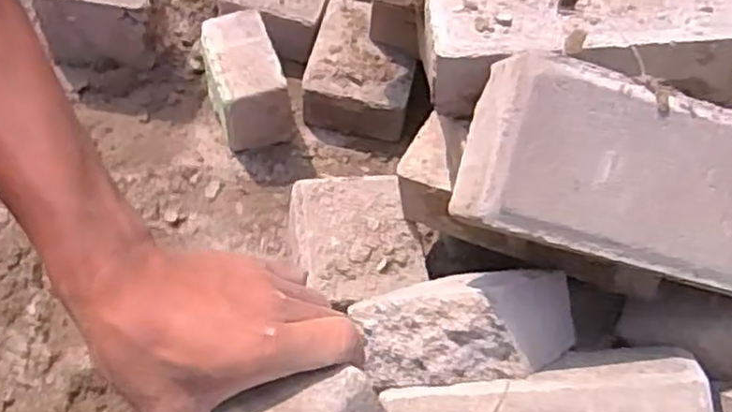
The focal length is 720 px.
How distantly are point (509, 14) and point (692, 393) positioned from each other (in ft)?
0.873

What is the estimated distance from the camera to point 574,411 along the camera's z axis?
461 millimetres

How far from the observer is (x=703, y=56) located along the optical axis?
0.475 metres

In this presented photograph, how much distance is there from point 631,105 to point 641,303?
0.184m

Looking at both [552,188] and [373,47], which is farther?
[373,47]

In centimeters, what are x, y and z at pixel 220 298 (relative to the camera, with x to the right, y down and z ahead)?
(-6.7, 4.2, 32.7)

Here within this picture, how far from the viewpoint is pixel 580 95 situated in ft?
1.394

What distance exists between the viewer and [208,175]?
2.301 ft

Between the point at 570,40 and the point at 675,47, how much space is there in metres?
0.065

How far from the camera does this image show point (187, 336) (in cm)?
31.4

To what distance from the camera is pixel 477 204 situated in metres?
0.426

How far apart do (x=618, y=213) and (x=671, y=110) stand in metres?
0.069

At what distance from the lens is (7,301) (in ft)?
1.967

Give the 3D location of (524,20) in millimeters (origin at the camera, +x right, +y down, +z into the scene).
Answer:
(106, -125, 488)

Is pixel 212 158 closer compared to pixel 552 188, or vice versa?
pixel 552 188

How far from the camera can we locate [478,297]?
47.9 centimetres

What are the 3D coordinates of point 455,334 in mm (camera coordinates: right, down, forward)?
(60, 87, 488)

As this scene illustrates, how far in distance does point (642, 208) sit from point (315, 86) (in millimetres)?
360

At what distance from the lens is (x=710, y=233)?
1.457ft

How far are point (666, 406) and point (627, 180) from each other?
14.0 centimetres

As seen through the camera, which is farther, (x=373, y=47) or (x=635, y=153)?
(x=373, y=47)

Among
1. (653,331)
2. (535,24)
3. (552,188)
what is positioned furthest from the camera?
(653,331)

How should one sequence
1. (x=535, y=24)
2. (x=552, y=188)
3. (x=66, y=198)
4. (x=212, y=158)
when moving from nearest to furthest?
(x=66, y=198) < (x=552, y=188) < (x=535, y=24) < (x=212, y=158)
